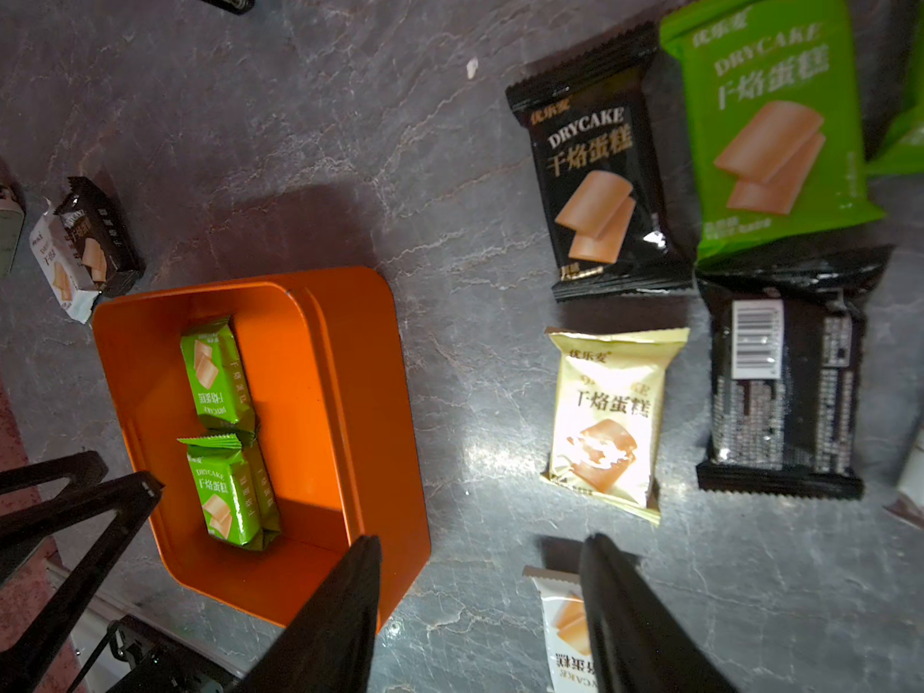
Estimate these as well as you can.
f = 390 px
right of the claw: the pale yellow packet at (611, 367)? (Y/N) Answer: Y.
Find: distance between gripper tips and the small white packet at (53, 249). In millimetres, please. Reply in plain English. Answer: Measured at the fingertips, my distance to the small white packet at (53, 249) is 441 mm.
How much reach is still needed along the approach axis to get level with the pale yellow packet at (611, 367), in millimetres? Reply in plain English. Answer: Along the tool axis, the pale yellow packet at (611, 367) sits beyond the tool tip by 77 mm.
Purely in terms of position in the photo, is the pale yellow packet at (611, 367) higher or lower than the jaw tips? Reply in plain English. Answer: The pale yellow packet at (611, 367) is higher in the photo.
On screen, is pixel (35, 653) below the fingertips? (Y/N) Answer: Y.
